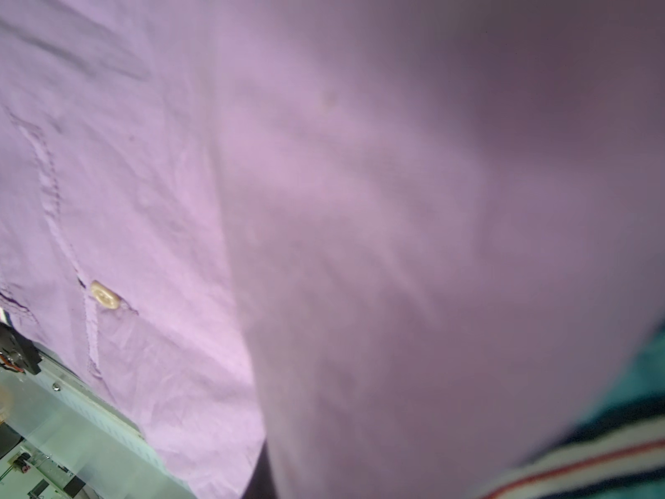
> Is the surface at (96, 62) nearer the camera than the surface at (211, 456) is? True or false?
true
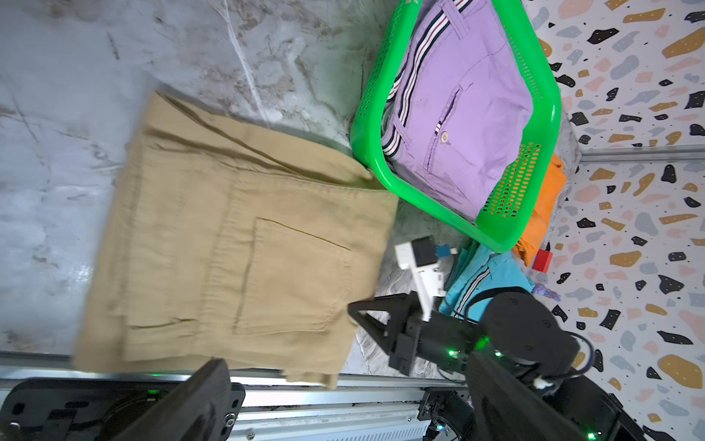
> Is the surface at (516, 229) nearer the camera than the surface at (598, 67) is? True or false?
true
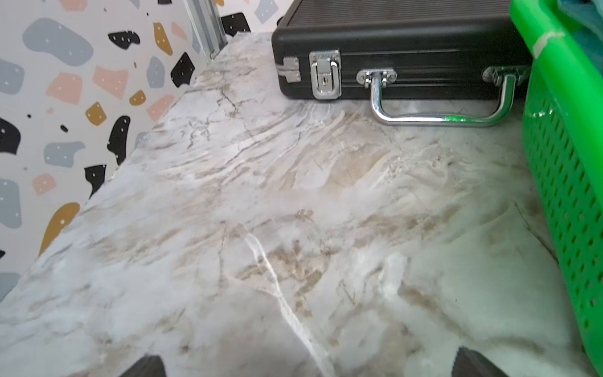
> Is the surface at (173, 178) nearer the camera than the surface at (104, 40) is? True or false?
true
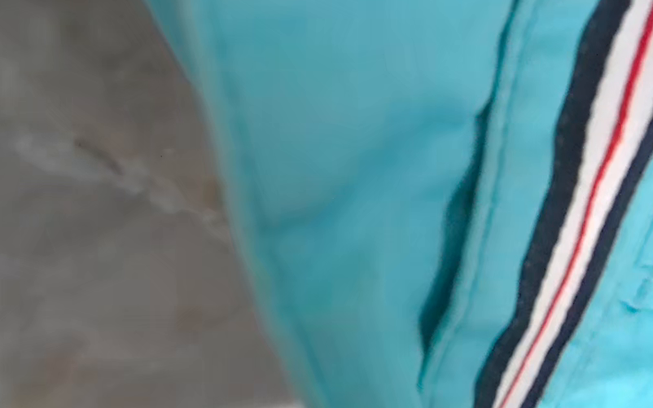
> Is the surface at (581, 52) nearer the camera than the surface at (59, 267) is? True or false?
true
